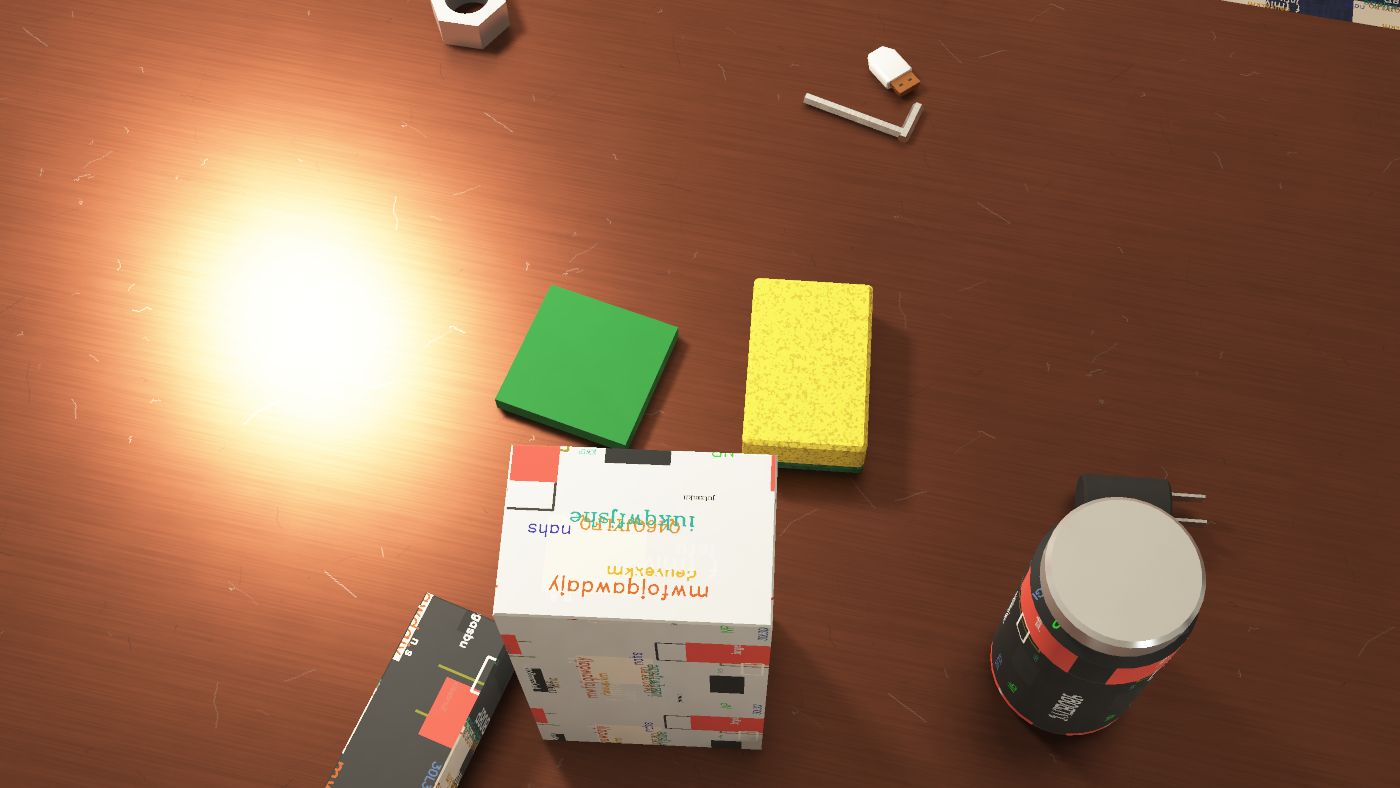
1. Which is farther away in this picture, the sponge located at (x=809, y=374) or the jar located at (x=1097, y=615)?
The sponge
2. The tile located at (x=587, y=368) is how far from the camera?
About 0.799 m
3. am i right that the box located at (x=640, y=592) is further from camera than the surface at (x=439, y=646)
Nope
4. Quick one: depth of the surface at (x=993, y=631)?
About 0.747 m
5. Does the surface at (x=780, y=361) sit beyond the 0.42 m mark from the camera?
Yep
6. Which one is more distant from the lens: the surface at (x=1073, y=631) or the surface at (x=497, y=545)?
The surface at (x=497, y=545)
7. how far behind the surface at (x=771, y=612), depth-wise, is the surface at (x=262, y=645)?
About 0.183 m
